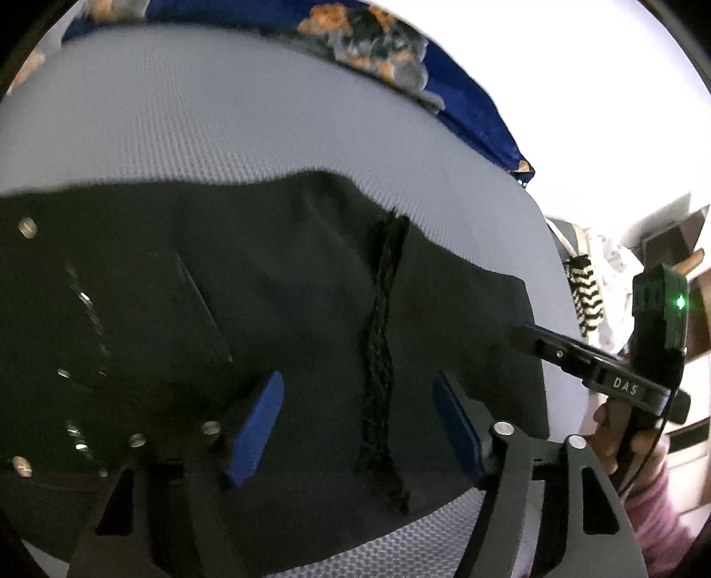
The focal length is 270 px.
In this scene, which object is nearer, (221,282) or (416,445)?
(221,282)

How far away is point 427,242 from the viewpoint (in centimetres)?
24.2

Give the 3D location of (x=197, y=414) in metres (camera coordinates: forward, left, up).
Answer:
(0.102, 0.071, -0.051)

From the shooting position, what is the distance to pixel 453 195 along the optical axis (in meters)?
0.325

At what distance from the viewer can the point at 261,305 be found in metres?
0.141

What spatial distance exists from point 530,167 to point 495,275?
1.622ft

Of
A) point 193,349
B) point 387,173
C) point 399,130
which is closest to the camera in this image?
point 193,349

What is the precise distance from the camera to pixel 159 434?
0.088 m

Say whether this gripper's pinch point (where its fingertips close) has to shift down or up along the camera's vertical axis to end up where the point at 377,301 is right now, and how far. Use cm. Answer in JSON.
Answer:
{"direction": "up", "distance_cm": 3.4}

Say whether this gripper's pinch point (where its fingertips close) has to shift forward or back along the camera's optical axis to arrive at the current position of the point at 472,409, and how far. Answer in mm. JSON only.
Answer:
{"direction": "back", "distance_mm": 47}

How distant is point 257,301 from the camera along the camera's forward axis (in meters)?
0.140

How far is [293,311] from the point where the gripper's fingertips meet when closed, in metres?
0.050

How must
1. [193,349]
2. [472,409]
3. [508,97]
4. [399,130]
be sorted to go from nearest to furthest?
[472,409] → [193,349] → [399,130] → [508,97]

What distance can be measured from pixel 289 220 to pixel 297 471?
146 millimetres

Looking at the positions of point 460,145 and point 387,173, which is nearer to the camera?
point 387,173

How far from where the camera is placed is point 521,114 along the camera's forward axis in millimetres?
445

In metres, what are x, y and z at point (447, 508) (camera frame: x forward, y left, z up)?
(0.164, -0.073, -0.165)

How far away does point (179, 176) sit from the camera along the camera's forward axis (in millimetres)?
144

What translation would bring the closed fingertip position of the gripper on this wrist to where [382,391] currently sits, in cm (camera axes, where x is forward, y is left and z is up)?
(2.9, -1.7, -2.0)

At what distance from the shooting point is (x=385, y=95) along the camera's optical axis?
342mm

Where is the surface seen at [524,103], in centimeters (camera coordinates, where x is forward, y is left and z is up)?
(41.5, -38.4, 45.2)

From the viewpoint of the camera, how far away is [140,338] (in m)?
0.101

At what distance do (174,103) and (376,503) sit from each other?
0.339 m

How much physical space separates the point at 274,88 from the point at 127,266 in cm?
24.2

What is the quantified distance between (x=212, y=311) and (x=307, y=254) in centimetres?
6.8

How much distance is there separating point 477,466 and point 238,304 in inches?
5.02

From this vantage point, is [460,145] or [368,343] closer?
[368,343]
